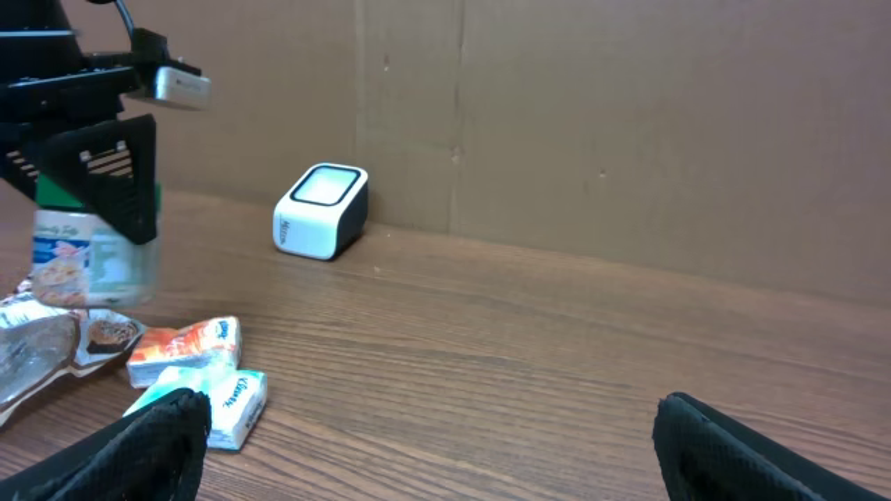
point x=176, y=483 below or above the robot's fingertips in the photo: below
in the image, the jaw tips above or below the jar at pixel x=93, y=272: below
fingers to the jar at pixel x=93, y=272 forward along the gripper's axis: 17.7 centimetres
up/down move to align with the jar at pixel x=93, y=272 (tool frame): 5.9 centimetres down
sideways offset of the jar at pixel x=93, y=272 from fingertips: 22.0 centimetres left
